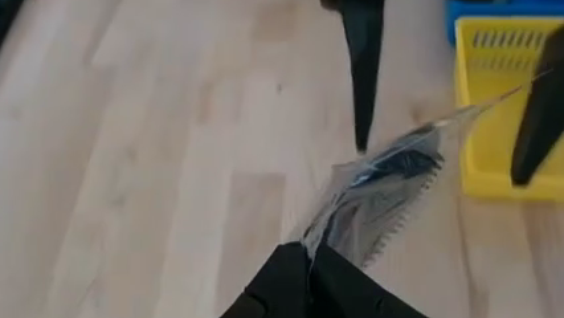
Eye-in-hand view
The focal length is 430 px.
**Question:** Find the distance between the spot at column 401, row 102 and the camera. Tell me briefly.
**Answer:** Roughly 40.2 cm from the viewpoint.

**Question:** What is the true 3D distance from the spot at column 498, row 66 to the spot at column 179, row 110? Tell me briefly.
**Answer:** Best guess: 29.8 cm.

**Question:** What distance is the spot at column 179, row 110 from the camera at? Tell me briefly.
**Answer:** Somewhere near 42.1 cm.

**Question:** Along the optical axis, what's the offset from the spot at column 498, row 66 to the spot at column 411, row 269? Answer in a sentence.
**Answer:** Depth difference is -7.2 cm.

